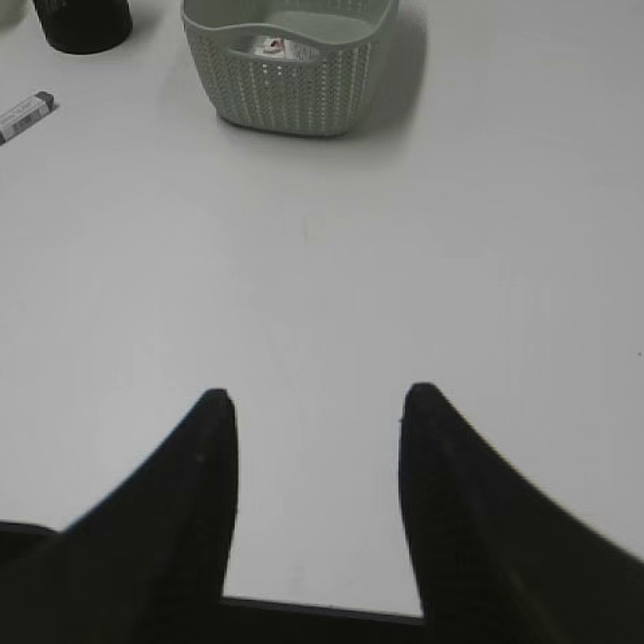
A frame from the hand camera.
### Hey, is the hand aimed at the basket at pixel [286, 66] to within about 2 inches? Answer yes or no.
yes

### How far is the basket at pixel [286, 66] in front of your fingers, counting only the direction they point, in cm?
38.0 centimetres

